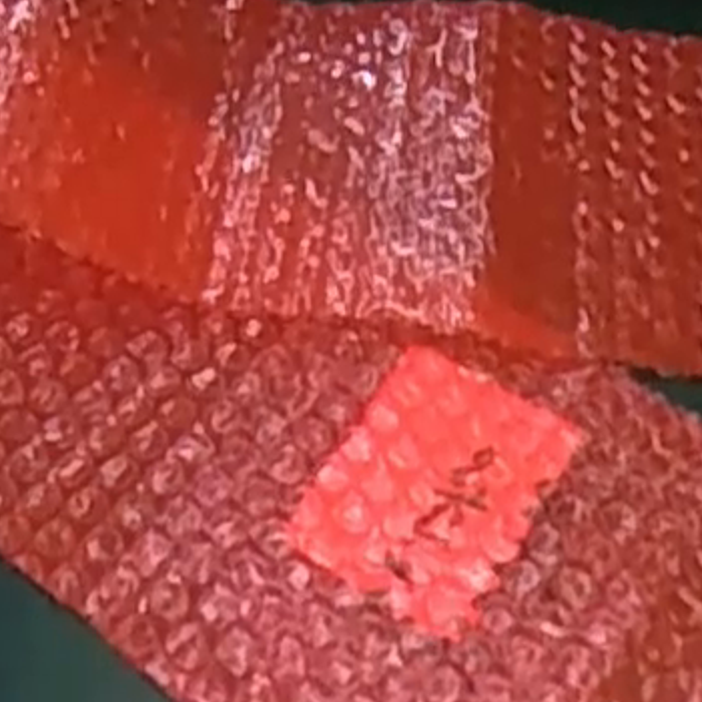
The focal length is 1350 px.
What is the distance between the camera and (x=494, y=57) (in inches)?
16.80

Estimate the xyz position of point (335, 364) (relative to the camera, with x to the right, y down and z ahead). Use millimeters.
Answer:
(-4, 3, 360)

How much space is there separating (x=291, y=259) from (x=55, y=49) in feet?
0.314

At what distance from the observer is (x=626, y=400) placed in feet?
1.191

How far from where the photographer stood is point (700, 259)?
0.391 m

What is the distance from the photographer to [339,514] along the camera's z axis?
33.6 centimetres

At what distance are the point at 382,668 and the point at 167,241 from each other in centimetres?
13.0

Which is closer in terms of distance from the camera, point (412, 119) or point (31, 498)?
point (31, 498)

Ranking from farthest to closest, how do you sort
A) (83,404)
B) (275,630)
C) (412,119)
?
(412,119)
(83,404)
(275,630)

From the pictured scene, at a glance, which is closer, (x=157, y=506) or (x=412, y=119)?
(x=157, y=506)

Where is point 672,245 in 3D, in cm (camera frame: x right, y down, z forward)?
(9.2, -3.1, 39.4)

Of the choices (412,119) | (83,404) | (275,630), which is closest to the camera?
(275,630)

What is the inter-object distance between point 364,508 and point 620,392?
0.256 feet

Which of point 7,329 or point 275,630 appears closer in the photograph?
point 275,630

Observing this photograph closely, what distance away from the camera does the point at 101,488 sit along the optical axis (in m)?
0.334

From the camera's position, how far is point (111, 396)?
0.352 meters

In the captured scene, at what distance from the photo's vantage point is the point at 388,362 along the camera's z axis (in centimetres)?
36.2

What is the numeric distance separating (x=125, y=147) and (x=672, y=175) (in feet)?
0.537

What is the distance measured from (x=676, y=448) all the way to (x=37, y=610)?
0.536ft

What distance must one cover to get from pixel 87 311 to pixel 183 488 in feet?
0.204

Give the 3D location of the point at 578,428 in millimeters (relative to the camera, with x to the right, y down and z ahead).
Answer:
(58, 19, 357)

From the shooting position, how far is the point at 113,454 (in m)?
0.339

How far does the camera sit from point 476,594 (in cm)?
32.7
